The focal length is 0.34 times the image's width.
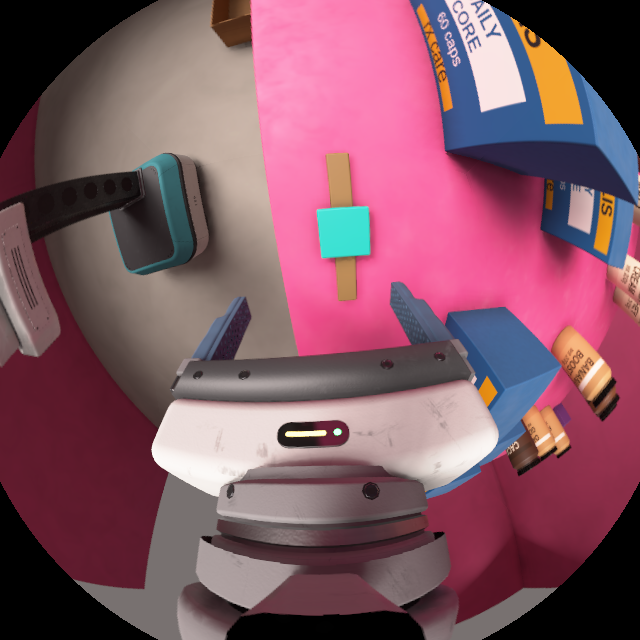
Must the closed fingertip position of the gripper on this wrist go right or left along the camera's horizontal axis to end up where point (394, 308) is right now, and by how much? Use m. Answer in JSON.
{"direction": "right", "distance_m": 0.056}

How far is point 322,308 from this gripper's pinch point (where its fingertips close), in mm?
93

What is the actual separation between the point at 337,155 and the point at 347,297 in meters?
0.152

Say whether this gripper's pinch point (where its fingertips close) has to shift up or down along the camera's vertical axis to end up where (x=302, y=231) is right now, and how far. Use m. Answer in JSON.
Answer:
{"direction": "up", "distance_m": 0.074}

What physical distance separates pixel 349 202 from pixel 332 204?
1.7 cm

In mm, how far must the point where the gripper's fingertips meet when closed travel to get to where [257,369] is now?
97

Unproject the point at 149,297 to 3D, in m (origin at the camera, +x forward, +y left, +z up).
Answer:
(1.093, 1.107, 0.146)

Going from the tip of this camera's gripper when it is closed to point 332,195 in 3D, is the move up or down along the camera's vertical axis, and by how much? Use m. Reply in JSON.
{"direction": "up", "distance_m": 0.102}

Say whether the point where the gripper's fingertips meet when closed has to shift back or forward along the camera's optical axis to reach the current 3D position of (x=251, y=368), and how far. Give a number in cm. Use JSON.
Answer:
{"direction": "back", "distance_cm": 8.8}

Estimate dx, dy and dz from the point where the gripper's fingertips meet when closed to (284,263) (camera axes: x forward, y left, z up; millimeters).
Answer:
(61, 37, 45)

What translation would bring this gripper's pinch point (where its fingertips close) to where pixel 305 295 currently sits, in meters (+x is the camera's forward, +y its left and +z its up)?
(0.083, 0.016, 0.012)

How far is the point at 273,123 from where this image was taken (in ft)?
0.463

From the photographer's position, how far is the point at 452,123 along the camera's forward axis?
11.6 cm

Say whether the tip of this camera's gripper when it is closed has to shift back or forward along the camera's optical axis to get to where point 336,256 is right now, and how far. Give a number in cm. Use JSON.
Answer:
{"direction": "forward", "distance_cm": 4.5}

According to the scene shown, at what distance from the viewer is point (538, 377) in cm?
14.1

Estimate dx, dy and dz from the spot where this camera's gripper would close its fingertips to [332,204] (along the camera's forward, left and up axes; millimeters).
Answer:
(23, -13, 95)

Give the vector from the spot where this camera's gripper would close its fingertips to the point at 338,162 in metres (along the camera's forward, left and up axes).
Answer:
(-0.001, -0.018, 0.130)

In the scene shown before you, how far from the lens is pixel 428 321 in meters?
0.108

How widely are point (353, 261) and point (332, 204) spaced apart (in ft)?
0.208

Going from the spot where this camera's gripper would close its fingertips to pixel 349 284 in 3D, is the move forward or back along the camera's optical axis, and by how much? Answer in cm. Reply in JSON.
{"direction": "forward", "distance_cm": 7.0}
